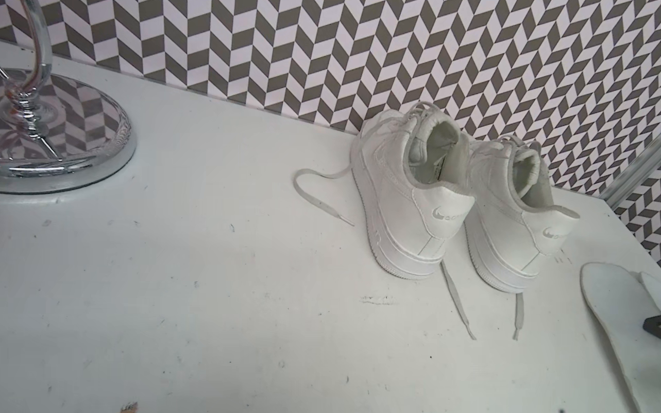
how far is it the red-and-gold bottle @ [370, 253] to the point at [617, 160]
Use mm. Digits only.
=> red-and-gold bottle not found
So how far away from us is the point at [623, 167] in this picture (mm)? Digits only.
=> 716
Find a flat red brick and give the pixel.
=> not found
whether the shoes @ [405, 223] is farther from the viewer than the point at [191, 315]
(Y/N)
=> Y
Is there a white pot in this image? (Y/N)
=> N
